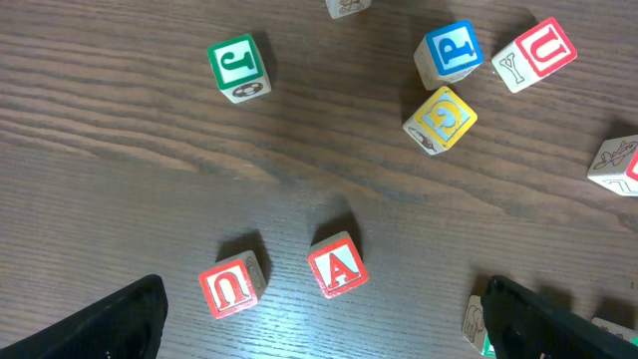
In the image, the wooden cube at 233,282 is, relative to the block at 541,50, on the left.
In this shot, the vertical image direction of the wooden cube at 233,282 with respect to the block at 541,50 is down.
